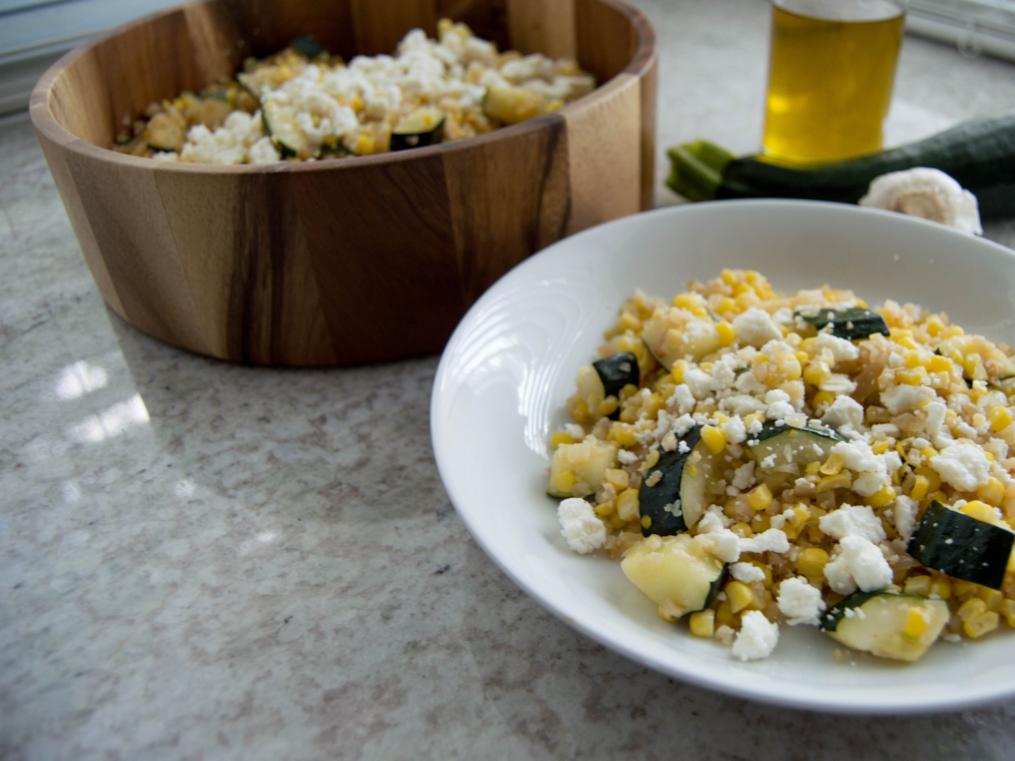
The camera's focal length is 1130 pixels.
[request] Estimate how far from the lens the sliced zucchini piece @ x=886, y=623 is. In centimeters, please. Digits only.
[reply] 30.9
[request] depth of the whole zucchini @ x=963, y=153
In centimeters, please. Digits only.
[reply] 50.0
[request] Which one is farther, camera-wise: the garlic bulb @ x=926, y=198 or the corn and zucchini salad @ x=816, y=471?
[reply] garlic bulb
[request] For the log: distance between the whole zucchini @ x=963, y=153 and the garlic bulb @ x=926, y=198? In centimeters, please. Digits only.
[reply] 4.9
